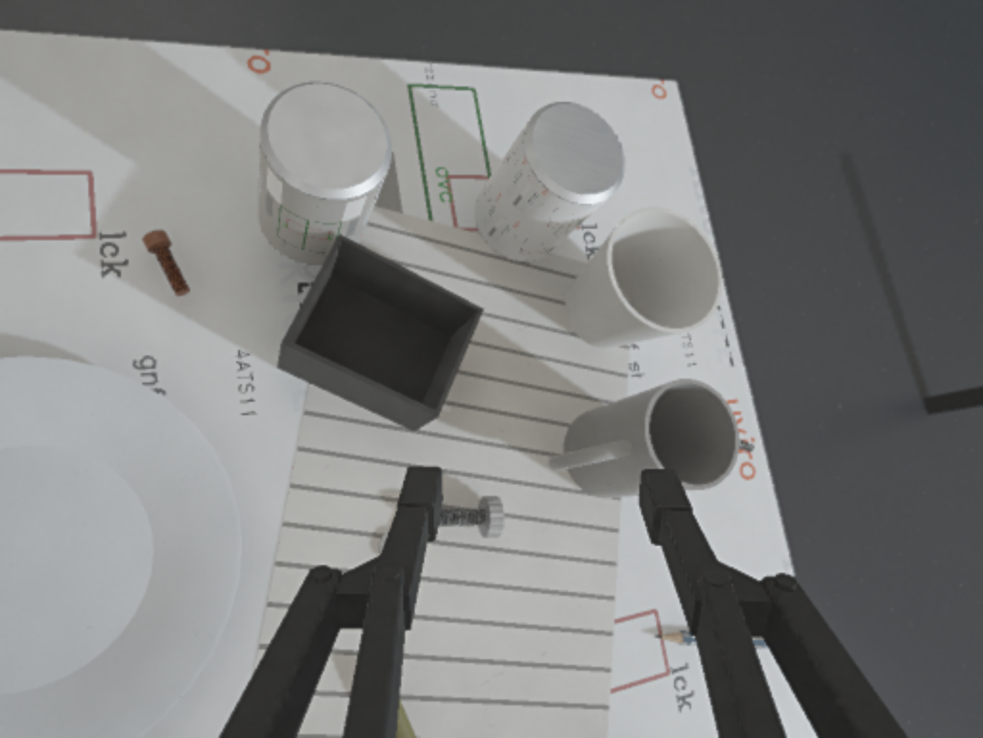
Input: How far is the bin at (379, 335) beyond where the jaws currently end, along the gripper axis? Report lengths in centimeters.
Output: The approach depth from the fingertips to the bin at (379, 335) is about 27.6 centimeters.
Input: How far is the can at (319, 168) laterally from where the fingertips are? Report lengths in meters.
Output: Compared with the fingertips, the can at (319, 168) sits off to the side by 0.116 meters to the left.
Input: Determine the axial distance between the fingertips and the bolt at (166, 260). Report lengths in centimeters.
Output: Projected onto the approach axis, the distance from the fingertips to the bolt at (166, 260) comes to 24.7 centimeters.
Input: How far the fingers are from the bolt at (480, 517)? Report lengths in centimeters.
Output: Right now, the bolt at (480, 517) is 26.5 centimeters from the gripper tips.
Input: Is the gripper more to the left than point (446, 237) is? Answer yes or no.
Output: no
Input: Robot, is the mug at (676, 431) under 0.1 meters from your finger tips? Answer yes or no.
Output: no
